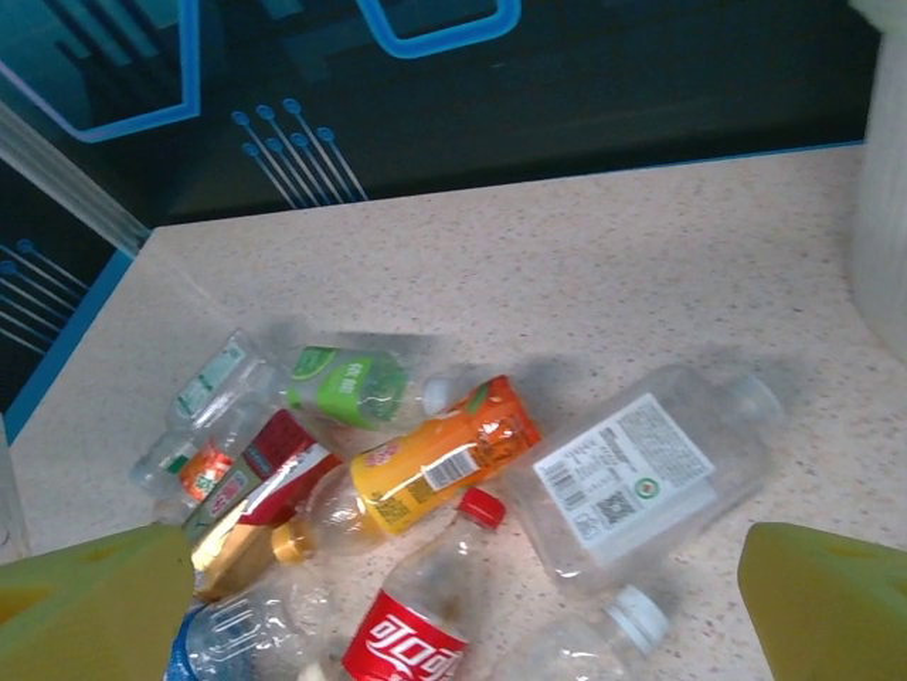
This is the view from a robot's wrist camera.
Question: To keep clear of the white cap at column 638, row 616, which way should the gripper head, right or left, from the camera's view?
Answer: left

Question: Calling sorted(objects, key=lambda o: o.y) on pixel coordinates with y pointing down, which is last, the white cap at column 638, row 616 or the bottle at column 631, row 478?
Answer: the white cap

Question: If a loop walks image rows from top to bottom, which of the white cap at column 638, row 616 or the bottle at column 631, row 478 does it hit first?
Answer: the bottle

